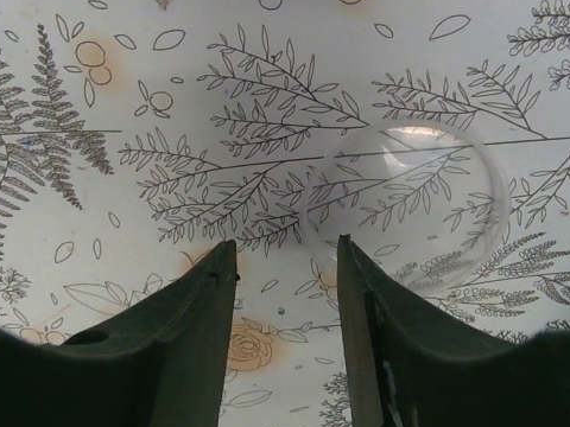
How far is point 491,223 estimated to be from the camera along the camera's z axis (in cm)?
15.7

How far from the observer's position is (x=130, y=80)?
0.458 feet

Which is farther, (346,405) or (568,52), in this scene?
(346,405)

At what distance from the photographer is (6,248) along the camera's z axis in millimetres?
174

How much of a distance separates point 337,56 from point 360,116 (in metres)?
0.02

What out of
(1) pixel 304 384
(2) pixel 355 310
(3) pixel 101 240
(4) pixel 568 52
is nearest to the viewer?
(2) pixel 355 310

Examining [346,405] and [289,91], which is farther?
[346,405]

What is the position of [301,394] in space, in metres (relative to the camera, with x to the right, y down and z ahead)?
(0.007, 0.078, 0.204)

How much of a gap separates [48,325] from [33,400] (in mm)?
173

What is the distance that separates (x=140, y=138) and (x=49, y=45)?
0.04m

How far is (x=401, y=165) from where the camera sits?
0.15 metres

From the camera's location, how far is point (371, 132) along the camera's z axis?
0.470 feet

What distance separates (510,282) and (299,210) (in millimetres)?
81

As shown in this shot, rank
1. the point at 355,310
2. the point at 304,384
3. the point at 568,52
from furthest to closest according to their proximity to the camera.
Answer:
the point at 304,384 > the point at 568,52 > the point at 355,310

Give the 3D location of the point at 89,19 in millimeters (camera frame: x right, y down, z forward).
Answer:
(-56, -56, 131)

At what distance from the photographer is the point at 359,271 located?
0.371ft

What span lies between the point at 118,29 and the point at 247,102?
0.140 ft

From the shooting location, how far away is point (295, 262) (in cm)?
17.0

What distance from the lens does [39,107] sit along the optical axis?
146 millimetres

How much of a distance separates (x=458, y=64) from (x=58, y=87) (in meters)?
0.12

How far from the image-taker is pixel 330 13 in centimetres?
12.7

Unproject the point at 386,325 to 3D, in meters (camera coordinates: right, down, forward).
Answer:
(0.018, 0.020, 0.082)

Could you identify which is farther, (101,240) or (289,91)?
(101,240)
